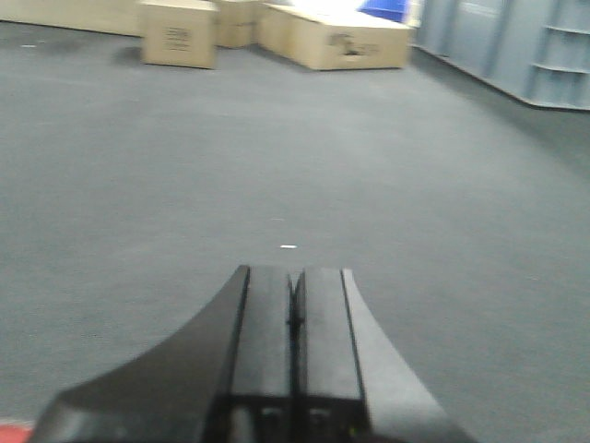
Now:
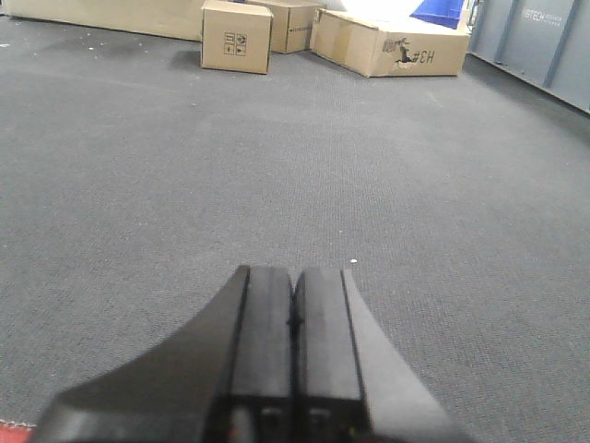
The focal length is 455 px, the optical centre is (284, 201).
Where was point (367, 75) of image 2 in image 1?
[314, 68]
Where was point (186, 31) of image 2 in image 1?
[128, 27]
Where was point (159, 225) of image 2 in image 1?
[92, 221]
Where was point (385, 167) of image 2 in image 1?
[327, 157]
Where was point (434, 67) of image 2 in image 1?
[379, 60]
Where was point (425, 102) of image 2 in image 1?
[369, 94]
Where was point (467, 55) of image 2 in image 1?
[413, 48]
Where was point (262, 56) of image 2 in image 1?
[206, 51]
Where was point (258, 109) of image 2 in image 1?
[202, 103]
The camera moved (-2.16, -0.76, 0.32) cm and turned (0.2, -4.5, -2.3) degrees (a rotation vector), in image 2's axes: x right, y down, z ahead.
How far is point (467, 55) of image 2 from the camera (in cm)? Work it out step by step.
Match in image 1: (413, 48)
Lens distortion: small
With the camera's turn undone = (413, 48) rotated by (-0.2, 4.5, 2.3) degrees = (459, 52)
Shift in x = 459 − 467 = -8 px, too small to triangulate
Depth ≈ 126.0 cm
